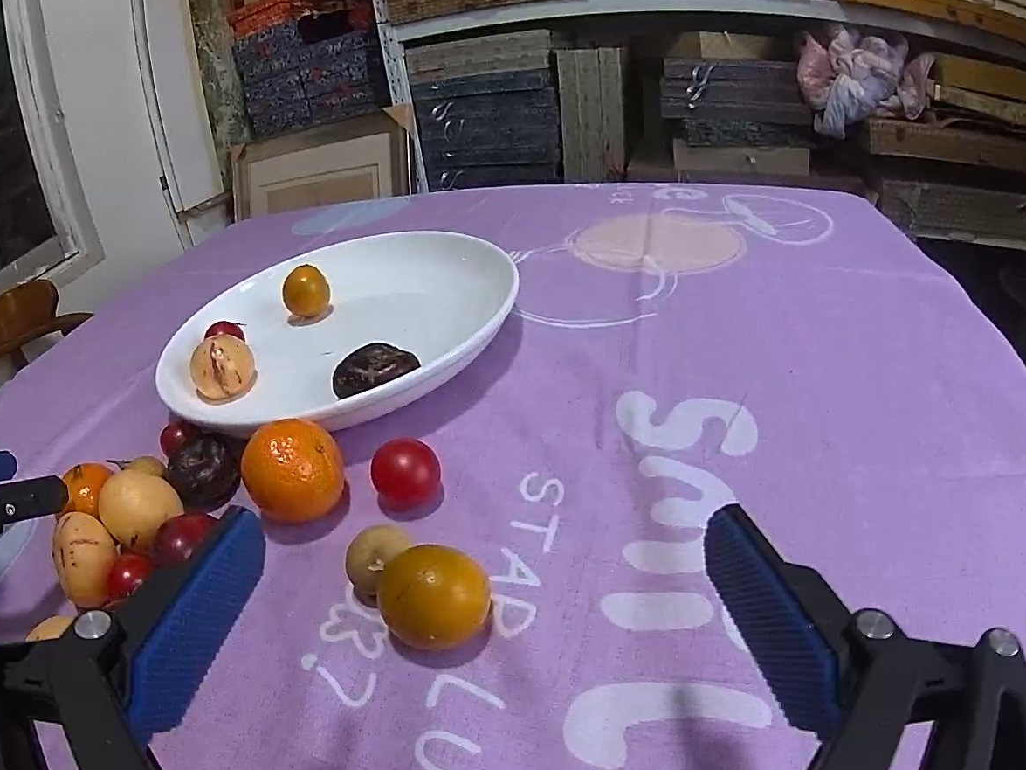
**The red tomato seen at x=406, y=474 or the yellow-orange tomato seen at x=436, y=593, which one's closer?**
the yellow-orange tomato

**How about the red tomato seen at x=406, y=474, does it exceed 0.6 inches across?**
yes

